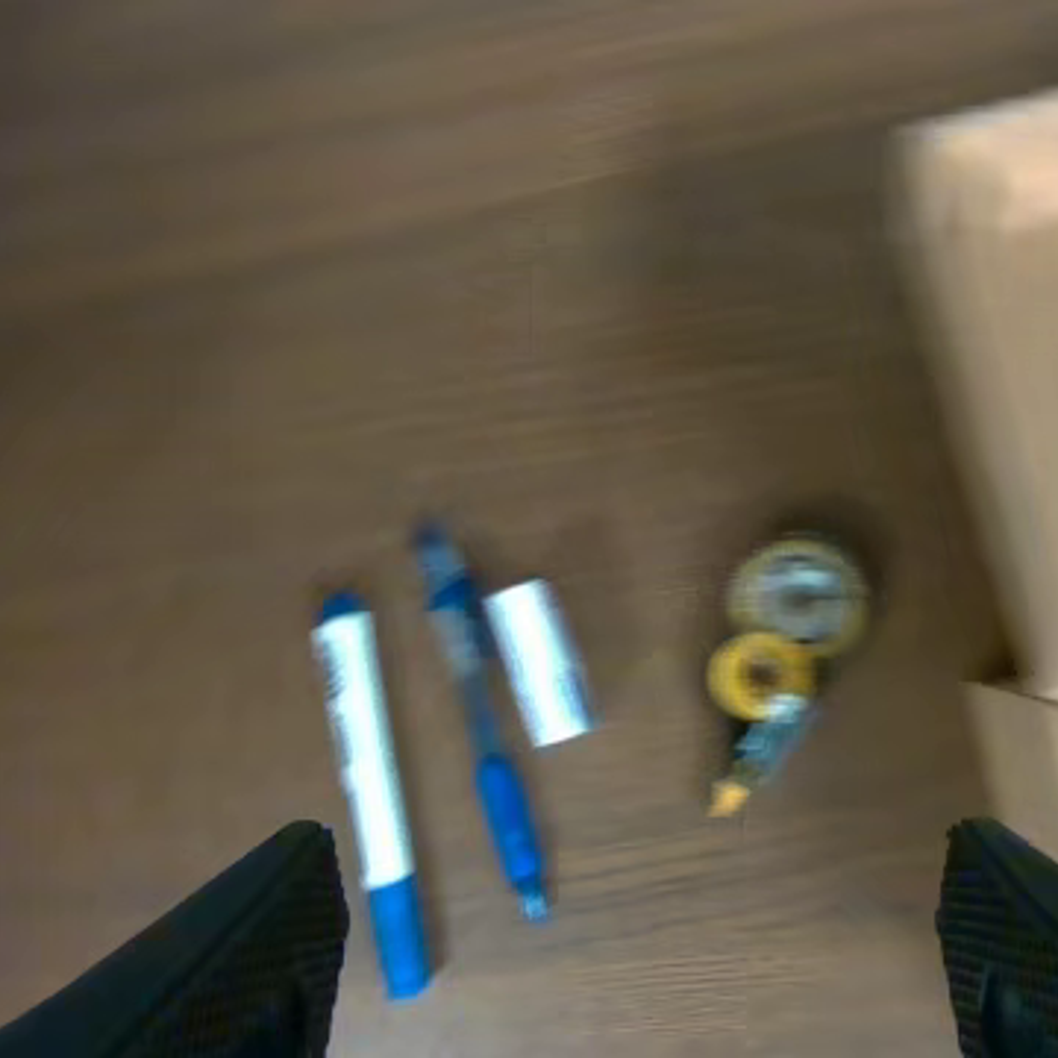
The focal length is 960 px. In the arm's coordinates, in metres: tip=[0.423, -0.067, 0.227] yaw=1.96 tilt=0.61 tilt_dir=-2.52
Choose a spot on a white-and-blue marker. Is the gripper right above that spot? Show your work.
White-and-blue marker: at (342, 633)
Going straight down, the gripper lands at: (754, 724)
Offset right in the image ≈ -0.144 m
Offset up in the image ≈ 0.028 m
Image right, in the arm's axes = (cos(yaw), sin(yaw)) = (cos(1.96), sin(1.96)) = (-0.379, 0.925)
Image up, in the arm's axes = (-sin(yaw), cos(yaw)) = (-0.925, -0.379)
Move = offset right × image right + offset up × image up = -0.144 × (-0.379, 0.925) + 0.028 × (-0.925, -0.379) = (0.029, -0.144) m
Goal = tip + move = (0.423, -0.067) + (0.029, -0.144) = (0.452, -0.211) m
Length of the move = √(0.029² + (-0.144)²) = 0.147 m
Lined up (within 0.02 m)? 0.147 ≥ 0.02, so no
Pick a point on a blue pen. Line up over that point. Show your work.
Blue pen: at (459, 618)
Going straight down, the gripper lands at: (754, 724)
Offset right in the image ≈ -0.104 m
Offset up in the image ≈ 0.034 m
Image right, in the arm's axes = (cos(yaw), sin(yaw)) = (cos(1.96), sin(1.96)) = (-0.379, 0.925)
Image up, in the arm's axes = (-sin(yaw), cos(yaw)) = (-0.925, -0.379)
Move = offset right × image right + offset up × image up = -0.104 × (-0.379, 0.925) + 0.034 × (-0.925, -0.379) = (0.008, -0.109) m
Goal = tip + move = (0.423, -0.067) + (0.008, -0.109) = (0.431, -0.176) m
Length of the move = √(0.008² + (-0.109)²) = 0.109 m
Lined up before moving (within 0.02 m)? 0.109 ≥ 0.02, so no
